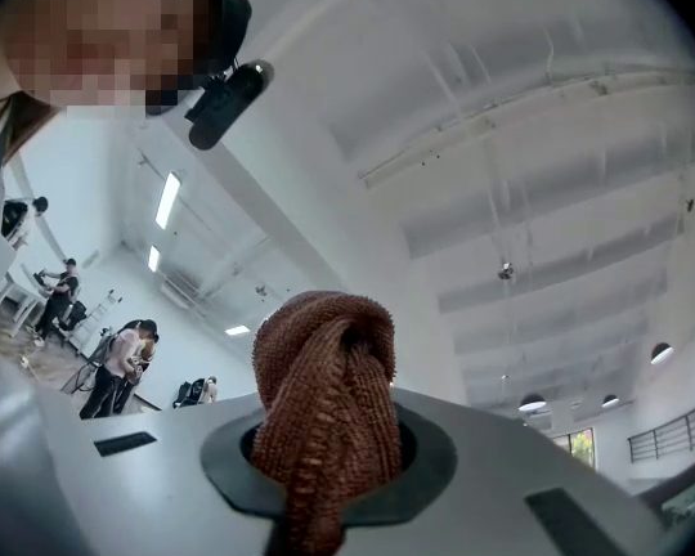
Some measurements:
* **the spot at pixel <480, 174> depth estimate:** 188 cm
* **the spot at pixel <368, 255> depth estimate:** 179 cm
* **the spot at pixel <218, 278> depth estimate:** 442 cm
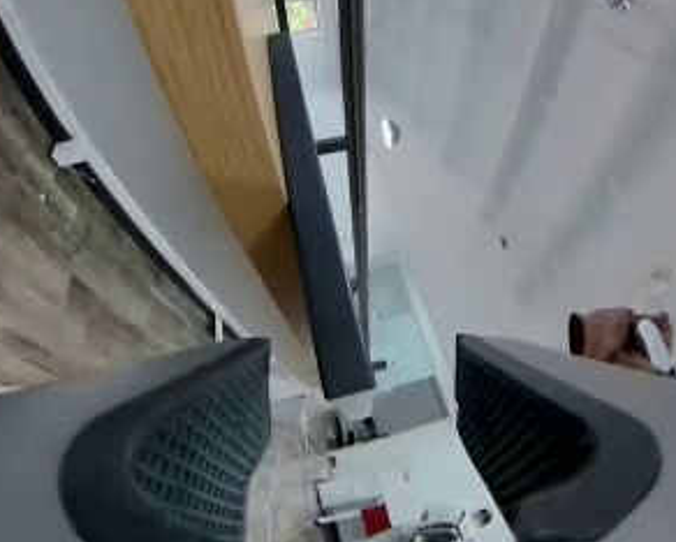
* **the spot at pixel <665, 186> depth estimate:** 224 cm
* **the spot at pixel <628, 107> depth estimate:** 236 cm
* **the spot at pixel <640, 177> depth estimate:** 249 cm
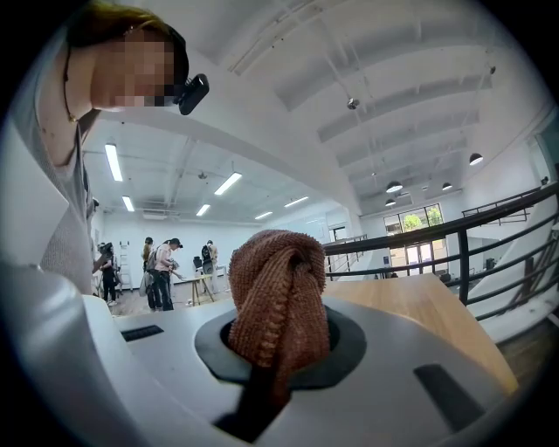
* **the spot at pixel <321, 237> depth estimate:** 636 cm
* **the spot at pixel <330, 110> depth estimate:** 241 cm
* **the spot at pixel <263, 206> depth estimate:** 738 cm
